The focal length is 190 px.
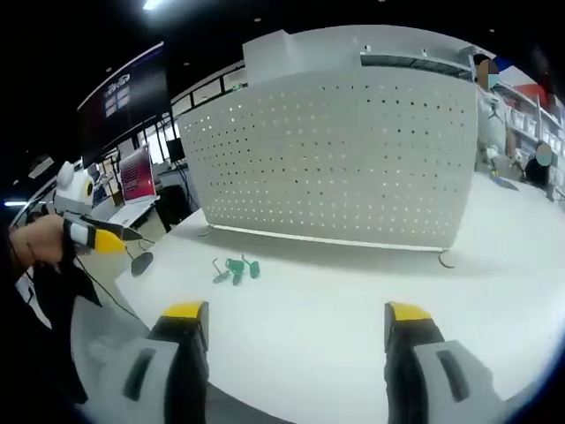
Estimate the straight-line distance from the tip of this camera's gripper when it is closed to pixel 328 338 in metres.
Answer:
0.173

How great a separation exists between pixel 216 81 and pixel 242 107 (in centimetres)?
436.0

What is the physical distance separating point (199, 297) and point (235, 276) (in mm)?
96

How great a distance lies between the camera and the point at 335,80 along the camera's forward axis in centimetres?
25.4

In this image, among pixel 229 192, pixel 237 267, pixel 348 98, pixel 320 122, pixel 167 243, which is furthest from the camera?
pixel 167 243

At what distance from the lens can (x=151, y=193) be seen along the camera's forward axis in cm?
62.9

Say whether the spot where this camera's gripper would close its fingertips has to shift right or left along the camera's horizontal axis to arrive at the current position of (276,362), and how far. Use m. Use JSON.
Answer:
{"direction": "left", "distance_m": 0.037}

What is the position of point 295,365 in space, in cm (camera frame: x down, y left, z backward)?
(21.1, -0.2, -20.6)

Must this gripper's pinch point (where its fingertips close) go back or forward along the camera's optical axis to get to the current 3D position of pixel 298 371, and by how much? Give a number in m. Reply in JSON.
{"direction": "forward", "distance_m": 0.068}

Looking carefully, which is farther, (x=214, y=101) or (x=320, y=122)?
(x=214, y=101)

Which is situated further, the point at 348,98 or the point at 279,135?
the point at 279,135

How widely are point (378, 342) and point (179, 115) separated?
19.224 ft

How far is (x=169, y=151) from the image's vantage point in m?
2.275

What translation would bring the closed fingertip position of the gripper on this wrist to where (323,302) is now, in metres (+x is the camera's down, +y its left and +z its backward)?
(0.093, -0.040, -0.172)

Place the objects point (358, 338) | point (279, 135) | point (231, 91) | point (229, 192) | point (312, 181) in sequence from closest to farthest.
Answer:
point (358, 338) → point (279, 135) → point (312, 181) → point (229, 192) → point (231, 91)

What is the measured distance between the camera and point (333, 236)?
0.429m

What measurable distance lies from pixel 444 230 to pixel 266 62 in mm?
3078

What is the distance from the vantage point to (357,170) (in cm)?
33.0

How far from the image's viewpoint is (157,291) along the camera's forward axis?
349mm

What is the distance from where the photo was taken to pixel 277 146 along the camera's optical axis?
14.21 inches

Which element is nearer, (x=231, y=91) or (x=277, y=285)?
(x=277, y=285)

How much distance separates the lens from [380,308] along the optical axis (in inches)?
10.40

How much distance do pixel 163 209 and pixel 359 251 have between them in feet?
8.917

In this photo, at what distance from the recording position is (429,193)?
29.2cm

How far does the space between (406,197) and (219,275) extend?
432 millimetres

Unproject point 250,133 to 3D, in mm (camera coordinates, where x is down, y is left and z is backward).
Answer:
(-180, 94, -366)

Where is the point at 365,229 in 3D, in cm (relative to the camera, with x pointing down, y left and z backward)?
(2.6, -15.5, -38.8)
